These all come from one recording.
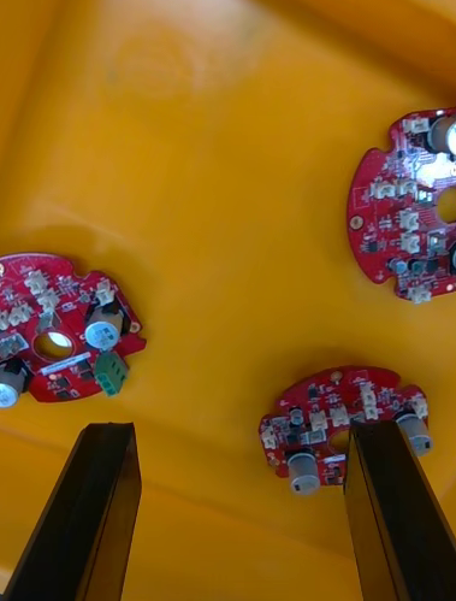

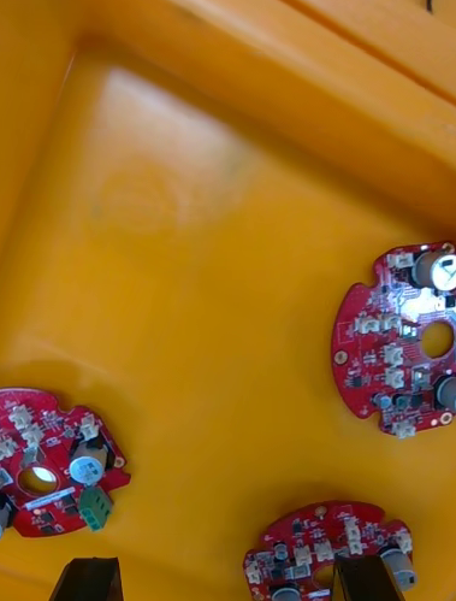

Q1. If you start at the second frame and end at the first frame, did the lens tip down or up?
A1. down

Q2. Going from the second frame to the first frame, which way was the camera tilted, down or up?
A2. down

